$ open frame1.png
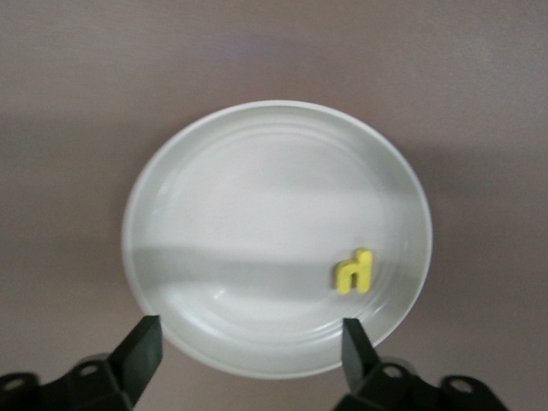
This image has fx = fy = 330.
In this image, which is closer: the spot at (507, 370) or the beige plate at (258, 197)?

Between the beige plate at (258, 197) and the spot at (507, 370), the nearer to the camera turns out to be the beige plate at (258, 197).

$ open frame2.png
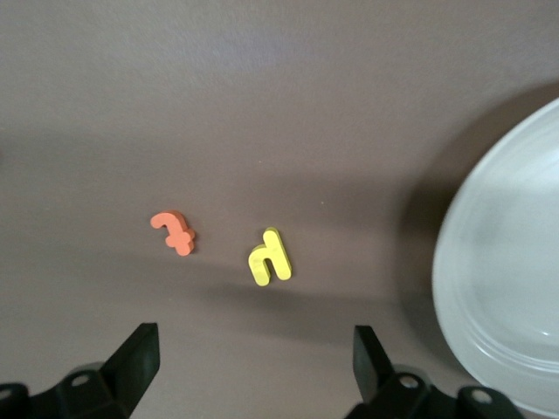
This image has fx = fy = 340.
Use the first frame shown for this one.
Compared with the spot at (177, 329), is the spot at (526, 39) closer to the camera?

yes

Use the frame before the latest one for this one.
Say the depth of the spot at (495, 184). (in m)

The camera sees the spot at (495, 184) at a depth of 0.225 meters.

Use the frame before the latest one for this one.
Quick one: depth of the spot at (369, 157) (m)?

The range from the camera to the spot at (369, 157) is 0.204 meters.

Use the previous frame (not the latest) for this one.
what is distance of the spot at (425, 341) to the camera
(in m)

From the look of it, the spot at (425, 341) is 0.267 meters from the camera.

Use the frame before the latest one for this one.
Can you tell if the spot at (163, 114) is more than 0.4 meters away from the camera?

no

